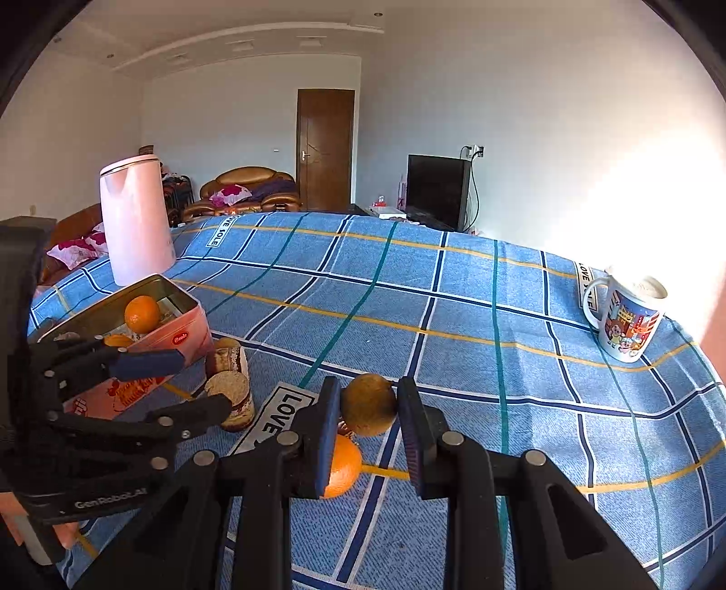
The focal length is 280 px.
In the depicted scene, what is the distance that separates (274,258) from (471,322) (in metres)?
0.29

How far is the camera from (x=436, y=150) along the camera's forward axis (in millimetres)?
1837

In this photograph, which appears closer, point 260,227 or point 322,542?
point 322,542

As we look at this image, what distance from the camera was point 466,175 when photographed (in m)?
1.33

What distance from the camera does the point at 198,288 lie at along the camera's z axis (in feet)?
1.10

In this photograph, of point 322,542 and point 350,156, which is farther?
point 350,156

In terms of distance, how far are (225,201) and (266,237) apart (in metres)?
3.18

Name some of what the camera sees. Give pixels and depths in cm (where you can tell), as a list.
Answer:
- dark television (438, 190): 162.0 cm
- pale pink kettle (134, 218)
- brown door (324, 149): 378.1 cm
- brown sofa (253, 174): 323.0 cm

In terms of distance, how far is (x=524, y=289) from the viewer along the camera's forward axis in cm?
32.8

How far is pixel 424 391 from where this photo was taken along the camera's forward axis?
20.8 cm

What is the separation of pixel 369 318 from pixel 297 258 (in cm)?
16.7

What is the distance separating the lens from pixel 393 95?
234.8cm

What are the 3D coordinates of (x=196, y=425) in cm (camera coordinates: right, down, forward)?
(-8.4, 5.6, 11.1)

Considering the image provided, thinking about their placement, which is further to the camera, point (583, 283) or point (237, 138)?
point (237, 138)

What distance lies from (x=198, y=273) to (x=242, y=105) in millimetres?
4238

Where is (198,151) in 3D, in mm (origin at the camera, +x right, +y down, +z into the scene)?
(-2512, -2403, 3095)

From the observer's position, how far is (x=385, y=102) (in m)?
2.56

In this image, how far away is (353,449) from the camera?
0.451ft
